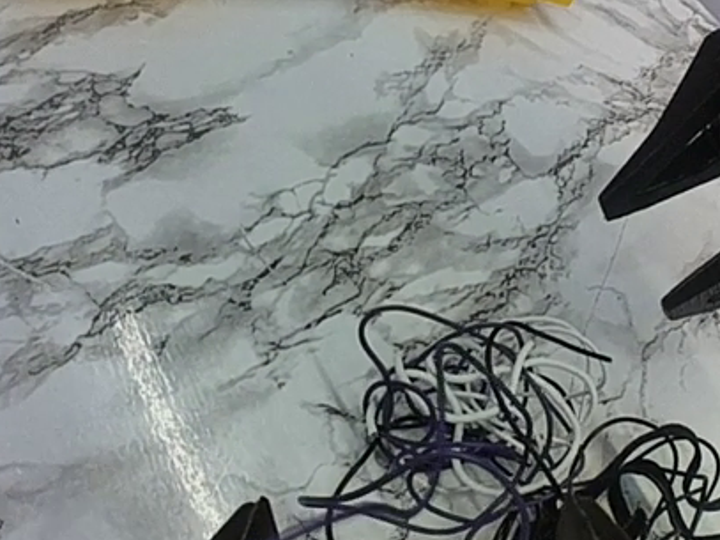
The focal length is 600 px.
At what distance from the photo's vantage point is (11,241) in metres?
0.20

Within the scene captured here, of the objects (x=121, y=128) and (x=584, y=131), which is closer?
(x=121, y=128)

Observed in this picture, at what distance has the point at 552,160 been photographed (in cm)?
31.2

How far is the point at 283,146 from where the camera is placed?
0.855 ft

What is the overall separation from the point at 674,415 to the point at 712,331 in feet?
0.21

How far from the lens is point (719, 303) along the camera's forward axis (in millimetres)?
176

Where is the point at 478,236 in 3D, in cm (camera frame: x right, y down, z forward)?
(5.4, -1.5, 26.7)

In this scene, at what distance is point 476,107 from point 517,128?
0.03 metres

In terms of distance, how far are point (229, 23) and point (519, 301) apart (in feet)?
0.66

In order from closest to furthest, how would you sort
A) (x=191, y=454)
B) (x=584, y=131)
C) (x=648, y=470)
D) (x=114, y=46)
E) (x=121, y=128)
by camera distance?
(x=191, y=454)
(x=648, y=470)
(x=121, y=128)
(x=114, y=46)
(x=584, y=131)

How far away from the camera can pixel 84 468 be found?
173 millimetres

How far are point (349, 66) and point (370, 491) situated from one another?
20.9cm

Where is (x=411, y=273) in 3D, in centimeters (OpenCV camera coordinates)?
(2.1, 0.1, 24.8)

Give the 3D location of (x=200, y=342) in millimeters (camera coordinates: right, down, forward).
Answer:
(-56, 26, 207)

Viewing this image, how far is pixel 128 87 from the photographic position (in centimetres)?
25.1

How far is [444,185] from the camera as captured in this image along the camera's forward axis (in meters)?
0.28

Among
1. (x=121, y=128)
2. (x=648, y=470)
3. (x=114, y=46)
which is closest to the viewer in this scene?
(x=648, y=470)

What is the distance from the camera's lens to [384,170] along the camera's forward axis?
10.67 inches

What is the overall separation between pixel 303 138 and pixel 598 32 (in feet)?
0.92

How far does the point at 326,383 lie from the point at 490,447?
0.218 ft

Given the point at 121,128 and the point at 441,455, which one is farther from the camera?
the point at 121,128

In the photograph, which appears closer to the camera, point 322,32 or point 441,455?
point 441,455

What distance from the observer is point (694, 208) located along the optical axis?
13.13 inches
